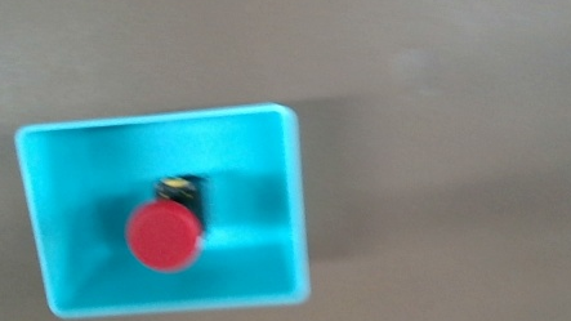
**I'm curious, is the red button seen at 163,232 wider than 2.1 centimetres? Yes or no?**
Yes.

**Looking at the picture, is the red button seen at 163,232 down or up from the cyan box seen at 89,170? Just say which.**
Down.

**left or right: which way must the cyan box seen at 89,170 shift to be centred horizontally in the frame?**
Right.

